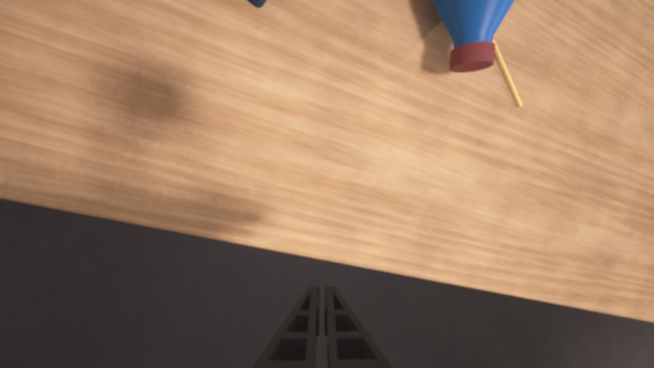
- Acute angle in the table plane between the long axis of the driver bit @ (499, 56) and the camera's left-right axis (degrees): 54 degrees
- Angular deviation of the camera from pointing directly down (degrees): 16 degrees
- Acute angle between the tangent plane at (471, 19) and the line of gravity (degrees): 37 degrees
